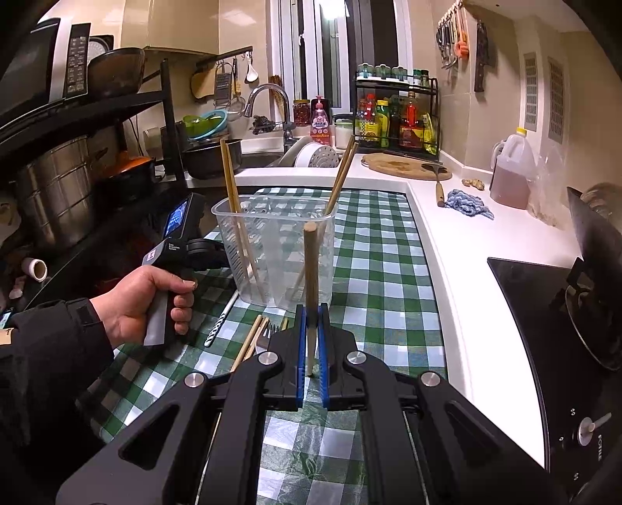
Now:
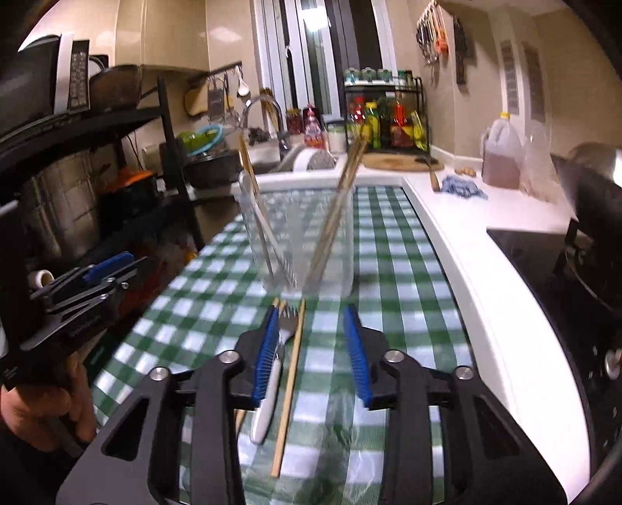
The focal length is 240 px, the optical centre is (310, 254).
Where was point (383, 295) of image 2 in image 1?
[368, 321]
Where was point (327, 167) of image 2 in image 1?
[330, 165]
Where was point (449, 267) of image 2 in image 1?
[441, 297]
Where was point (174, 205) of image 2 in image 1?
[171, 192]
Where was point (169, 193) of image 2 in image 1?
[167, 178]
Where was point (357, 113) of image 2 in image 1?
[366, 109]
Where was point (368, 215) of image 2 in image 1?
[366, 224]
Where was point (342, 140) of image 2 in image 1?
[349, 136]
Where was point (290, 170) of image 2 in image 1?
[292, 165]
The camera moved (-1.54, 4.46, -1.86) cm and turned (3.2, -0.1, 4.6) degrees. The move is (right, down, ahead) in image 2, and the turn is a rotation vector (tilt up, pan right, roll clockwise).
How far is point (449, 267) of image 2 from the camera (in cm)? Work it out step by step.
In image 1: (441, 297)
Lens distortion: too large to triangulate
Estimated depth ≈ 30.6 cm
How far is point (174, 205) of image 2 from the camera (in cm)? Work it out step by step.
In image 1: (171, 192)
Lens distortion: too large to triangulate
Estimated depth ≈ 81.4 cm
